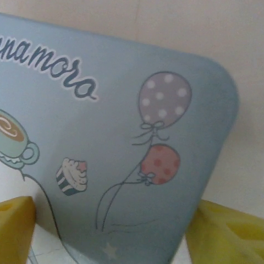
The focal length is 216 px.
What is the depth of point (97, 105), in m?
0.073
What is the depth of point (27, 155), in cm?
9.0
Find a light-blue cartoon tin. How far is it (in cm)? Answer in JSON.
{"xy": [97, 110], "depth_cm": 7.4}
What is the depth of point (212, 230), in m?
0.070
